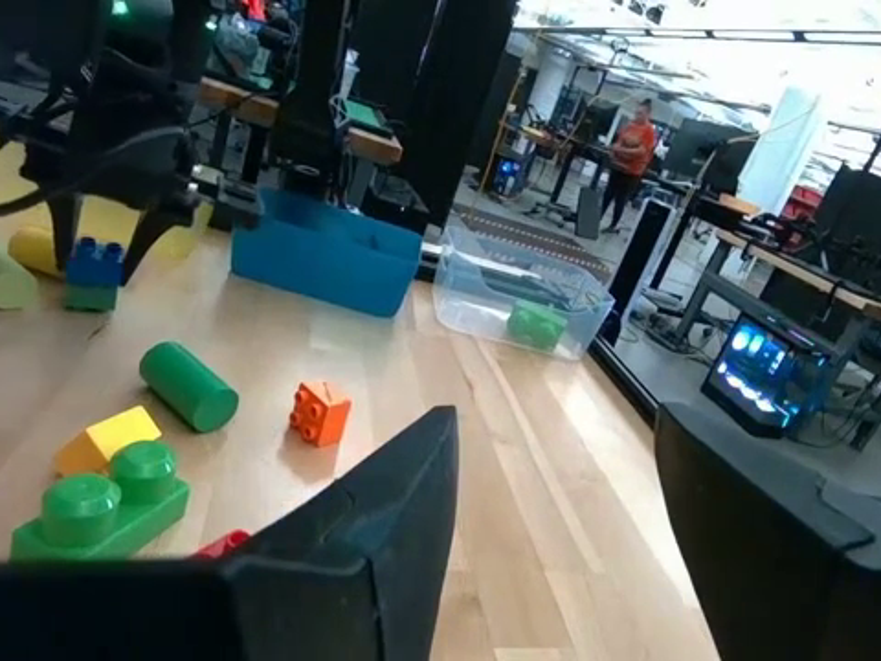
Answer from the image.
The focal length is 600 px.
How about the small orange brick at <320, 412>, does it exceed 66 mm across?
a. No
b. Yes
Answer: a. No
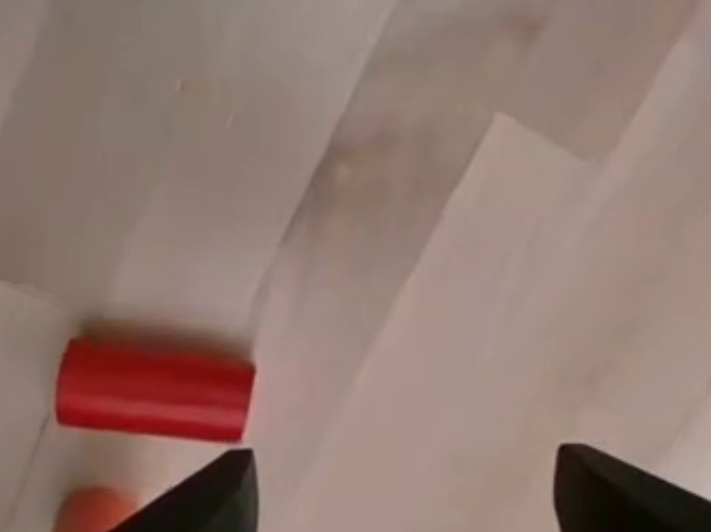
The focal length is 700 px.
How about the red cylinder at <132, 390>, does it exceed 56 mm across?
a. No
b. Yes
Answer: a. No
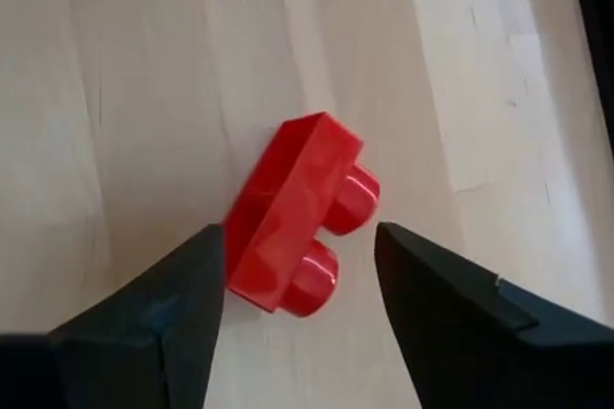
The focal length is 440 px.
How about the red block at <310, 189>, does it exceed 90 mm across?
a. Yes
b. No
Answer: b. No
